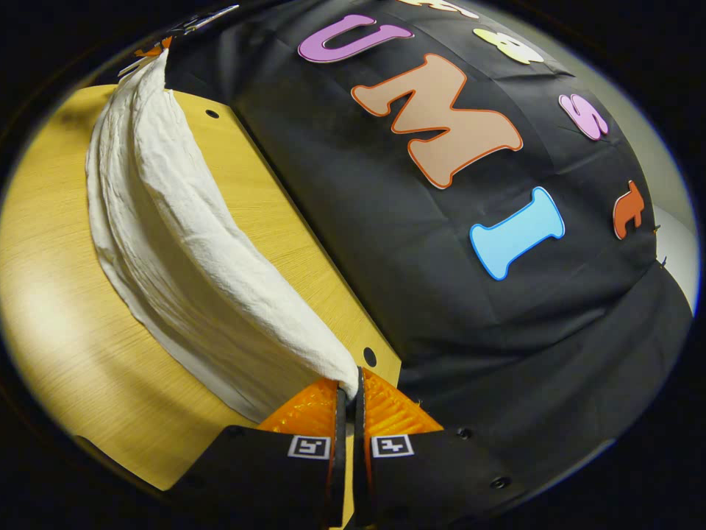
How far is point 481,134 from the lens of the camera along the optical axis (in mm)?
426

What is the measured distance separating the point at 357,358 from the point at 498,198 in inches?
22.62

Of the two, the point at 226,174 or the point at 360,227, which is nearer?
the point at 226,174

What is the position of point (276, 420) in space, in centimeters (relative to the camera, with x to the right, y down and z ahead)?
(-3.0, 7.1, 7.2)

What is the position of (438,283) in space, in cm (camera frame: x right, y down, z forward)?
(22.9, 5.6, 59.8)

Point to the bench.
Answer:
(68, 346)

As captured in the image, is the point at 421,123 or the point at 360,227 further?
the point at 360,227

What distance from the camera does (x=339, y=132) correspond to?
0.523 meters

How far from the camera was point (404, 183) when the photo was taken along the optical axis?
55.0cm

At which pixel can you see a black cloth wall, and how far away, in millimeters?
[465,309], 598 millimeters

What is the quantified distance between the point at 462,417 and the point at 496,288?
492 mm

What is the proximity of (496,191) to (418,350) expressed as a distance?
575 mm

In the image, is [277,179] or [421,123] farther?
[277,179]

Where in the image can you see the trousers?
[186, 243]

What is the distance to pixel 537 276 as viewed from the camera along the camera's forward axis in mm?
529

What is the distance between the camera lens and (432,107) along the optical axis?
42.6 centimetres

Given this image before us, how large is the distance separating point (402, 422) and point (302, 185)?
663 millimetres

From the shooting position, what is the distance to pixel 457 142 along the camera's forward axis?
17.94 inches

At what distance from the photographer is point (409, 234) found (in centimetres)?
58.6

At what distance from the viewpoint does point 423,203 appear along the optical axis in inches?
21.79
